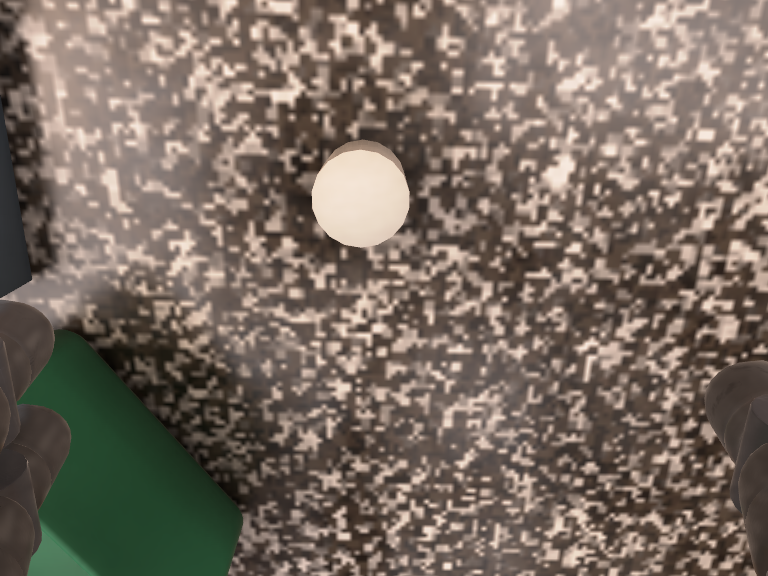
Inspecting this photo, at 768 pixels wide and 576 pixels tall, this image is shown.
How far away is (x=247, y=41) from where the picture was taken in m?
0.214

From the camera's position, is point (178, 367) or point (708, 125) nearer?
point (708, 125)

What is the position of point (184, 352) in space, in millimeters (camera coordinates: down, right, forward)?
(27, -82, 252)

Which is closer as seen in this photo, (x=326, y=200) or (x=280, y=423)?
(x=326, y=200)

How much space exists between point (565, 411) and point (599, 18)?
0.155 m

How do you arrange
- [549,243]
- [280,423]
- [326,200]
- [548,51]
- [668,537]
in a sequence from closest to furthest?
1. [326,200]
2. [548,51]
3. [549,243]
4. [280,423]
5. [668,537]

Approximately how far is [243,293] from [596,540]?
7.80 inches

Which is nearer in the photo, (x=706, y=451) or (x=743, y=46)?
(x=743, y=46)

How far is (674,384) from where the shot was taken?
259 millimetres

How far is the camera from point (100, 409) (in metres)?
0.231

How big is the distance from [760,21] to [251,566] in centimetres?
30.6

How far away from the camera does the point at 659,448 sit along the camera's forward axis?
0.269 metres

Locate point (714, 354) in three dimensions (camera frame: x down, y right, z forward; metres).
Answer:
(0.028, 0.138, 0.254)

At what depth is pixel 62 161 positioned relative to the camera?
0.743 ft

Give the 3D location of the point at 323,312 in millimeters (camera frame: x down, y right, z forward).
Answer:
(10, -24, 247)

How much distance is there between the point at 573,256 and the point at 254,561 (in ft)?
0.661

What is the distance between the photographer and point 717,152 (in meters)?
0.228

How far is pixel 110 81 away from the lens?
0.714 ft

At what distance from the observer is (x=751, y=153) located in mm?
228

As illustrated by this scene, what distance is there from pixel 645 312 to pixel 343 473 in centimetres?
14.6

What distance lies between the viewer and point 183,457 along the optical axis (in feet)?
0.847

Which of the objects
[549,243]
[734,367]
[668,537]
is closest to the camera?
[734,367]

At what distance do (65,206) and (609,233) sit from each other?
8.24 inches
